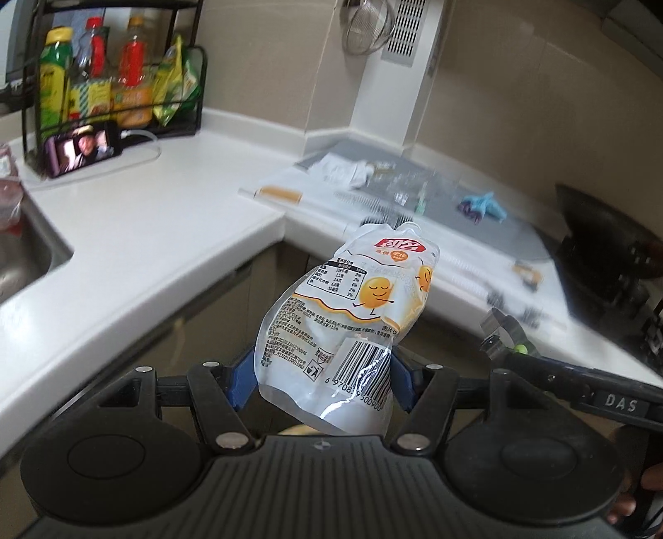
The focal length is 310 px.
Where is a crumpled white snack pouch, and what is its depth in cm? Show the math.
Pixel: (344, 319)
Endpoints: (277, 301), (401, 339)
Span in the image = sqrt((401 - 277)^2 + (339 - 301)^2) = 130 px
True span ≈ 6.7 cm
Depth = focal length * true span / span in the image = 310 * 6.7 / 130 = 16.0 cm
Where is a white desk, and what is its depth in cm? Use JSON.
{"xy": [136, 232], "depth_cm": 29.4}
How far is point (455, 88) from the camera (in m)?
0.681
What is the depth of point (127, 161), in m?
0.449
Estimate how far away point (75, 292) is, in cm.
20.6
